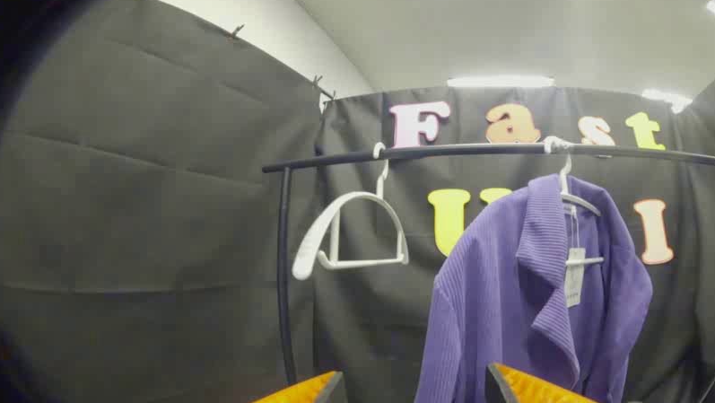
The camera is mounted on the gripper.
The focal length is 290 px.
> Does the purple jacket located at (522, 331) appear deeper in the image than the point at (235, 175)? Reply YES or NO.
NO.
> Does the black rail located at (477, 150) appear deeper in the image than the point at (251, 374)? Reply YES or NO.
NO.
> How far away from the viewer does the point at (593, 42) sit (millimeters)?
1499 mm.
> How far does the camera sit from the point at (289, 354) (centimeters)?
51 cm.
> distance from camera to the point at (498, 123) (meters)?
1.07 m.
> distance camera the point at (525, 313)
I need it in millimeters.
240 mm.
